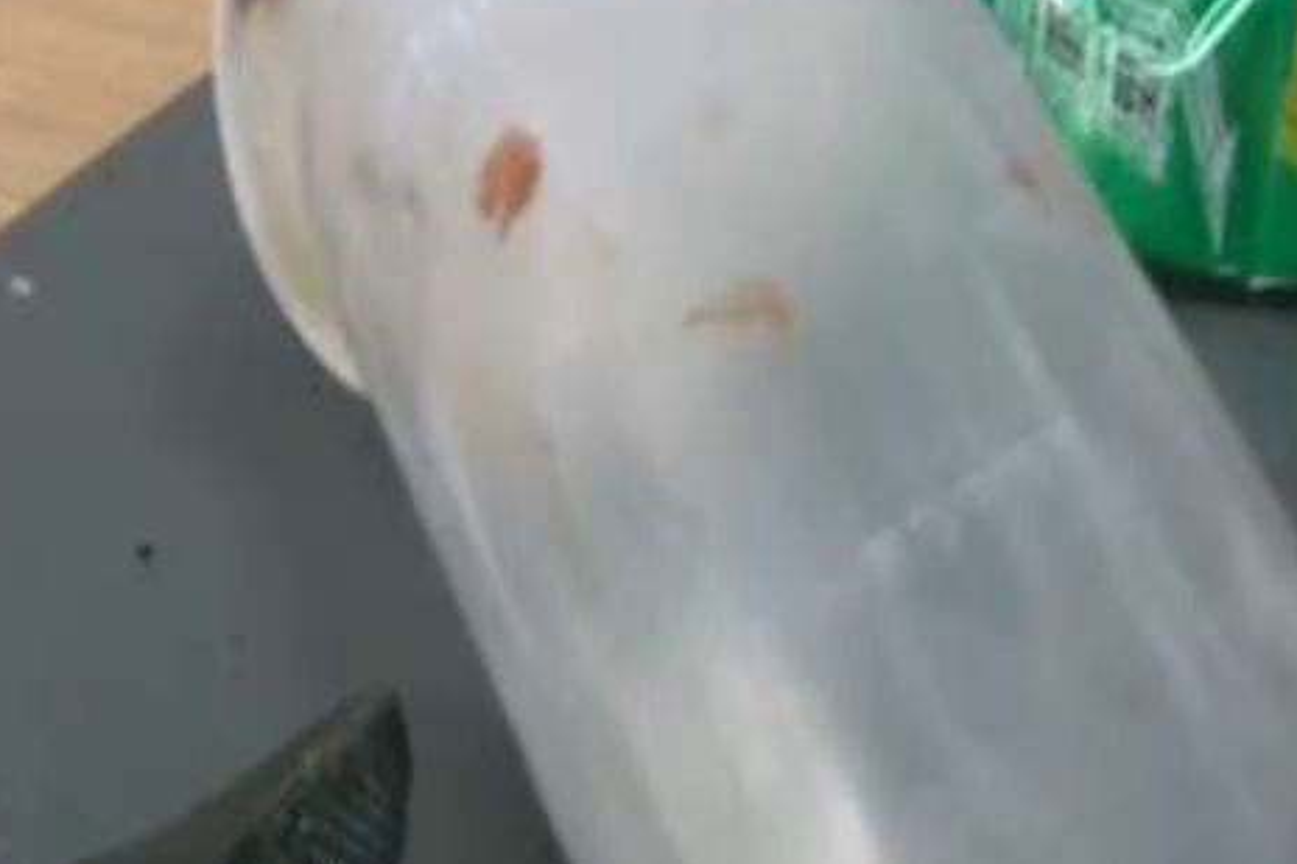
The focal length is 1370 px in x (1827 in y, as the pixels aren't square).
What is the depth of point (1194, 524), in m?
0.10
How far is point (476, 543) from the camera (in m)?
0.12
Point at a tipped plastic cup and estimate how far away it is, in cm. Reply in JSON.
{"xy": [817, 624], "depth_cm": 9.4}
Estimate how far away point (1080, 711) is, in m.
0.09
